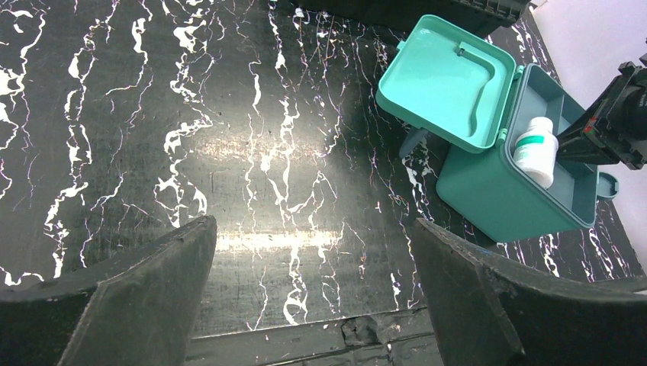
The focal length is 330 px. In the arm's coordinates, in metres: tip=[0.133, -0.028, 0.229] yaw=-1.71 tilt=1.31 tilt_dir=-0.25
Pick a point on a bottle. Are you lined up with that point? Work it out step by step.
Bottle: pixel (535, 145)
Spot straight below the gripper: (229, 282)
Error right in the image ≈ 0.320 m
Error up in the image ≈ 0.159 m
Image right, in the arm's axes = (cos(yaw), sin(yaw)) = (cos(-1.71), sin(-1.71)) = (-0.139, -0.990)
Image up, in the arm's axes = (-sin(yaw), cos(yaw)) = (0.990, -0.139)
Move = error right · image right + error up · image up = 0.320 · (-0.139, -0.990) + 0.159 · (0.990, -0.139) = (0.113, -0.339) m
New position = tip + move = (0.133, -0.028) + (0.113, -0.339) = (0.246, -0.367) m
Distance to move = √(0.113² + (-0.339)²) = 0.357 m
Lined up (within 0.02 m)? 0.357 ≥ 0.02, so no
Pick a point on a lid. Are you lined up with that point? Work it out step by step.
Lid: pixel (443, 89)
Spot straight below the gripper: (229, 282)
Error right in the image ≈ 0.248 m
Error up in the image ≈ 0.261 m
Image right, in the arm's axes = (cos(yaw), sin(yaw)) = (cos(-1.71), sin(-1.71)) = (-0.139, -0.990)
Image up, in the arm's axes = (-sin(yaw), cos(yaw)) = (0.990, -0.139)
Move = error right · image right + error up · image up = 0.248 · (-0.139, -0.990) + 0.261 · (0.990, -0.139) = (0.224, -0.282) m
New position = tip + move = (0.133, -0.028) + (0.224, -0.282) = (0.357, -0.310) m
Distance to move = √(0.224² + (-0.282)²) = 0.360 m
Lined up (within 0.02 m)? 0.360 ≥ 0.02, so no
